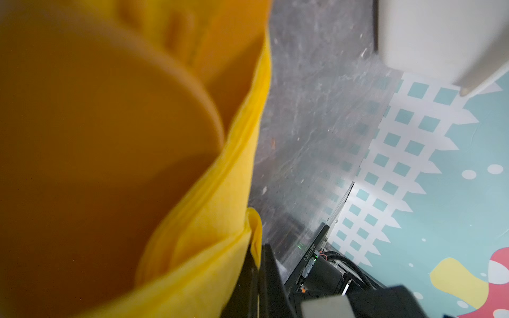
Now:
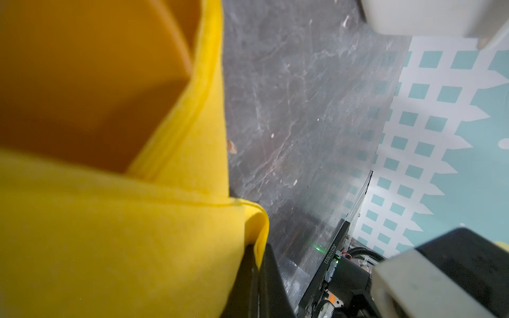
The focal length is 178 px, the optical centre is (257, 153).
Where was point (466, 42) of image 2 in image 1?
[449, 81]
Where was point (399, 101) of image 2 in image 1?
[387, 121]
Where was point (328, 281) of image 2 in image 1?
[305, 276]
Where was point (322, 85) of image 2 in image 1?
[338, 102]
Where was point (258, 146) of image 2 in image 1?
[288, 146]
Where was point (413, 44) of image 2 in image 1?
[406, 73]
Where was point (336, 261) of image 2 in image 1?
[314, 259]
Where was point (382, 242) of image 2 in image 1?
[353, 249]
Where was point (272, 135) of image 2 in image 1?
[298, 138]
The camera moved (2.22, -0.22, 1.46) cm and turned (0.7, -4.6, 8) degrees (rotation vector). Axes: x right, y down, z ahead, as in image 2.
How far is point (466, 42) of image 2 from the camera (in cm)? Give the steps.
Same point in image 1: (449, 81)
Lens distortion: small, but non-square pixels can throw off triangulation
Depth ≈ 33.5 cm
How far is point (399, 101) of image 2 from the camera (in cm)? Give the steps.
Same point in image 1: (387, 121)
Lens distortion: small
With the camera's turn undone = (387, 121) rotated by (-0.7, 4.6, -8) degrees = (404, 101)
Parallax in x = 404 − 399 = 5 px, too small to triangulate
Depth ≈ 42.7 cm
